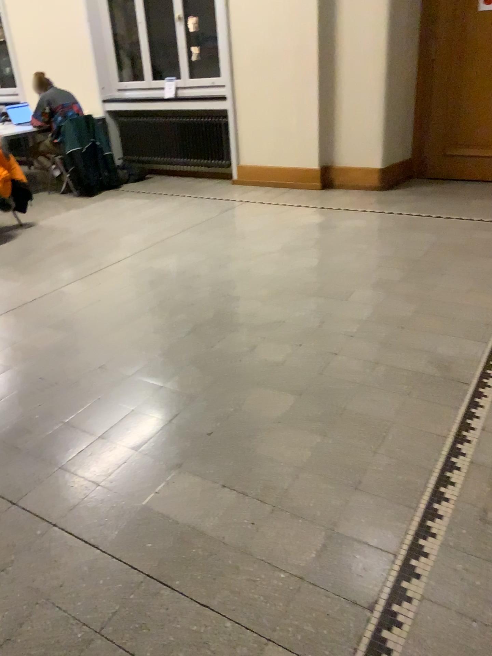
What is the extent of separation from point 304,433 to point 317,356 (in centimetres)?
60

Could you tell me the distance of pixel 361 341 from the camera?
274 cm

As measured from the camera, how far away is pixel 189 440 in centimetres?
211

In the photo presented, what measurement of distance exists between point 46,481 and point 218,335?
1203mm

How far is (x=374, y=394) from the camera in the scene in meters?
2.31

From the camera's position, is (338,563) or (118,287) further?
(118,287)

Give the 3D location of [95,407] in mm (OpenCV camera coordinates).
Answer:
(-649, 374, 2359)

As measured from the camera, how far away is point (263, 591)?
4.92 ft

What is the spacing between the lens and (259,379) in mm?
2477

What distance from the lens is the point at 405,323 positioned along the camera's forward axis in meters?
2.88

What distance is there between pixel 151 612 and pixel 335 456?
83 cm

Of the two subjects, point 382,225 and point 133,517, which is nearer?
point 133,517

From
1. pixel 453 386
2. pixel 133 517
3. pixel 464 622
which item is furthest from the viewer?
pixel 453 386

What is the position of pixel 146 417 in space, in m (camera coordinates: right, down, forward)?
(-0.41, 0.40, 2.27)

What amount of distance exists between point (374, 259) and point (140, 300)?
5.29 ft

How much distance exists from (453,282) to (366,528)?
2.08 m

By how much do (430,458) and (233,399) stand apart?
0.83 m

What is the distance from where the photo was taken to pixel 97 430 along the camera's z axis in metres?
2.21

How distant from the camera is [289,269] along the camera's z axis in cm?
370

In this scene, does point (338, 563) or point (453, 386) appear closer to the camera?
point (338, 563)

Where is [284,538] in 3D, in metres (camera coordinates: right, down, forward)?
(0.12, 0.66, 1.66)

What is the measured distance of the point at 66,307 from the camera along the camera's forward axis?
11.1 ft

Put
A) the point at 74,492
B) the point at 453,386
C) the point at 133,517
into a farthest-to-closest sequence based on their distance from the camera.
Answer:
the point at 453,386
the point at 74,492
the point at 133,517
